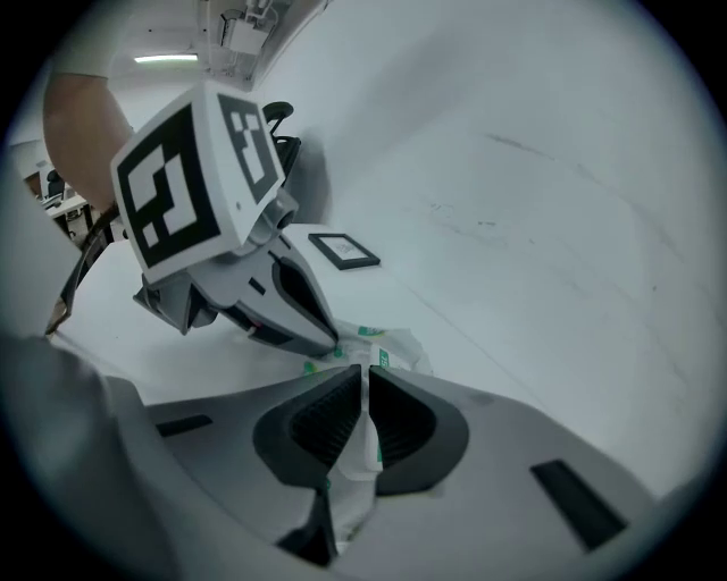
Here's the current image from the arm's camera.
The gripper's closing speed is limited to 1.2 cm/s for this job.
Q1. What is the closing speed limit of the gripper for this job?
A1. 1.2 cm/s.

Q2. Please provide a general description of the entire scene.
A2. Grey gripper jaws with black tips occupy the foreground, near a translucent plastic item with green markings. A second grey gripper bearing a cube with black and white square markers is at the left, beside a person's arm. A broad white surface fills much of the view, and part of a room with a ceiling light is visible in the background.

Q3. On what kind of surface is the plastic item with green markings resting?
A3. A plain white surface.

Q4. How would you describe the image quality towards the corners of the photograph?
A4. The corners are dark, as the wide-angle lens leaves a rounded black border around the view.

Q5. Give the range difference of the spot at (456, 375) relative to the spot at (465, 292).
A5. About -60 millimetres

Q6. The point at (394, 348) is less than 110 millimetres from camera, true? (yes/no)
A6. No

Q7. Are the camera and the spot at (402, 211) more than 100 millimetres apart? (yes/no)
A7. Yes

